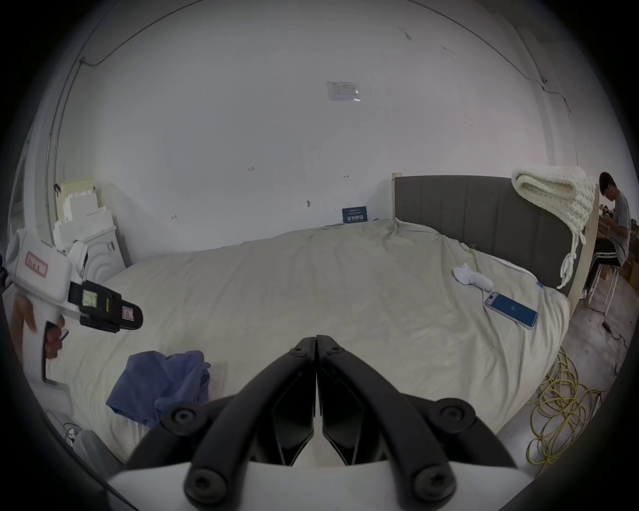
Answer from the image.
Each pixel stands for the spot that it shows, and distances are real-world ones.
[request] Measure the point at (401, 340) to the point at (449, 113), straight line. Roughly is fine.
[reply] 1852 mm
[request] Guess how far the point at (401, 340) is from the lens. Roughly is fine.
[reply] 317 mm
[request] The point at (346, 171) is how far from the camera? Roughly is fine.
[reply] 1170 mm
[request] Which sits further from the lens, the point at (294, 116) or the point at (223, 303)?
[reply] the point at (294, 116)
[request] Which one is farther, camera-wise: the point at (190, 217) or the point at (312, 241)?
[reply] the point at (190, 217)
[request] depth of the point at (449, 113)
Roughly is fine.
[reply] 1070 mm
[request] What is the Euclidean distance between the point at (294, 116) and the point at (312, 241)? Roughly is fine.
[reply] 833 mm
